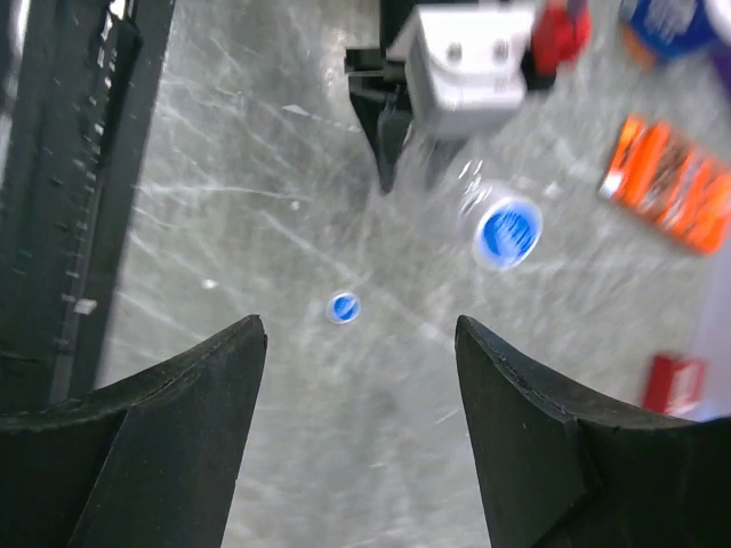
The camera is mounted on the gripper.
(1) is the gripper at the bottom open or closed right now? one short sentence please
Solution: the gripper is open.
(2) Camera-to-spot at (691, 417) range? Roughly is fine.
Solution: The camera is 585mm from the spot at (691, 417).
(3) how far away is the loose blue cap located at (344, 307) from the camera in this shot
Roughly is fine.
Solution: Looks like 443mm.
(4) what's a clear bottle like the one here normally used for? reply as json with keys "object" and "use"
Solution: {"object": "clear bottle", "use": "holding liquids"}
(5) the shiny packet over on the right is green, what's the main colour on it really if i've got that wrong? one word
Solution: orange
